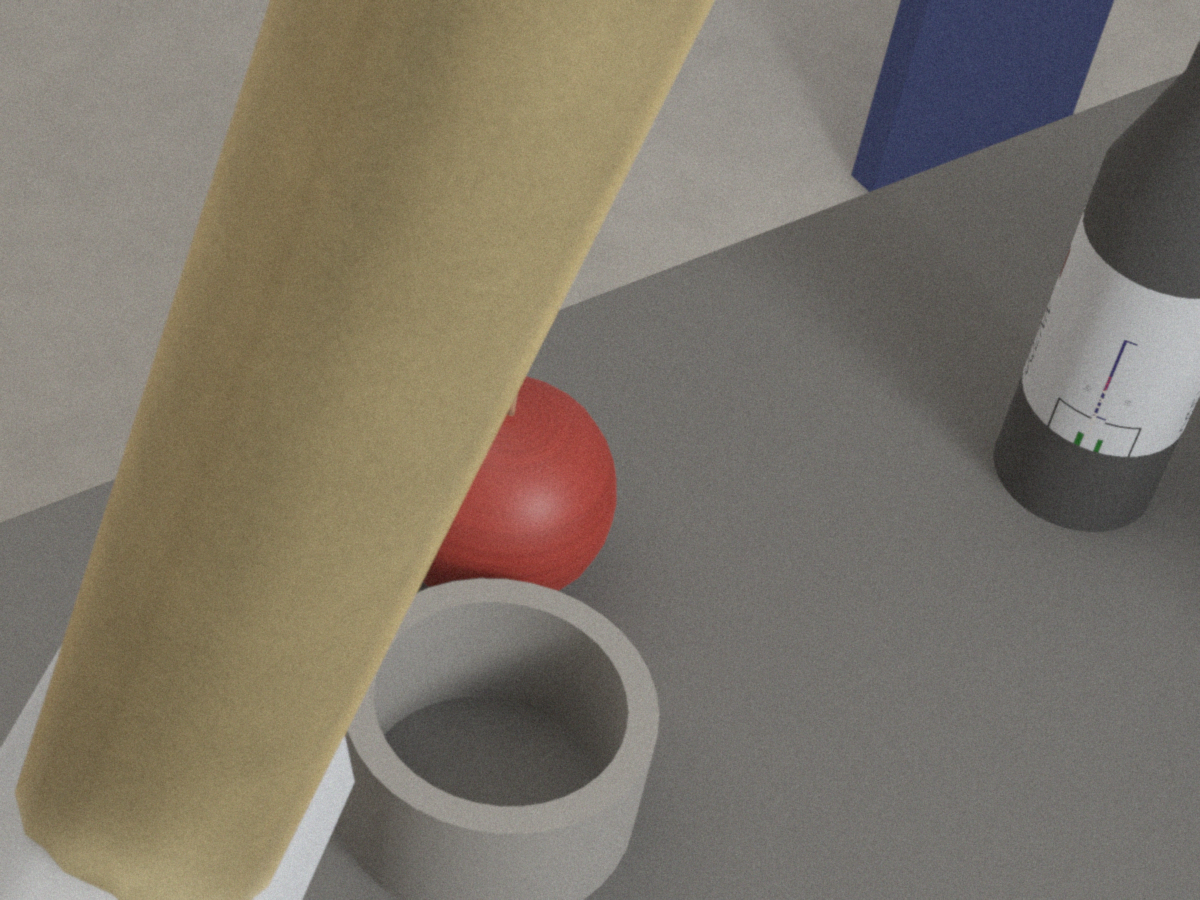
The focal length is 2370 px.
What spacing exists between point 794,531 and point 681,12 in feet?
1.700

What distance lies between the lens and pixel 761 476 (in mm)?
851

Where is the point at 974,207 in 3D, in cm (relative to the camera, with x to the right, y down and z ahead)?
(15.4, -10.0, 97.4)

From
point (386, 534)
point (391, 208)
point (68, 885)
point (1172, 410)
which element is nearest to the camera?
point (391, 208)

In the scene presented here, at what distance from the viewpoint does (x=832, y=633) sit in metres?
0.804

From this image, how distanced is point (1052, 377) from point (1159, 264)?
0.070 meters

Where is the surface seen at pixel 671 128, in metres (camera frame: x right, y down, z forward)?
(0.070, -0.315, 2.326)

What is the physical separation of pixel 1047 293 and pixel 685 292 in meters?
0.148

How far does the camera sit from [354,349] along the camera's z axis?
366 millimetres

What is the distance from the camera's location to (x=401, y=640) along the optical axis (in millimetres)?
719

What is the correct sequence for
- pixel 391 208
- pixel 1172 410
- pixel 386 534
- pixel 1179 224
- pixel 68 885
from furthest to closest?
1. pixel 1172 410
2. pixel 1179 224
3. pixel 68 885
4. pixel 386 534
5. pixel 391 208

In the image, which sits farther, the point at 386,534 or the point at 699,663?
the point at 699,663

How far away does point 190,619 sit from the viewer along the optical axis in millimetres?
425

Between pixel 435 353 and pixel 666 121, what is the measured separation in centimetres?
199.1

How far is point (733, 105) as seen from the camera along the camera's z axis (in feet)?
7.762

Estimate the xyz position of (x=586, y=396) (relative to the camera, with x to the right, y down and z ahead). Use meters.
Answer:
(-0.005, -0.020, 0.866)

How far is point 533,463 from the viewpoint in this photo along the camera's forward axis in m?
0.745

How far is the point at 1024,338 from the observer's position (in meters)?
0.923

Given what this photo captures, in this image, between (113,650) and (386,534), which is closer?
(386,534)

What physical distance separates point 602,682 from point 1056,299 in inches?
8.47

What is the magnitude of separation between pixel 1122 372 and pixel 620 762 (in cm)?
23.1

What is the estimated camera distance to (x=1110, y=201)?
0.770 m
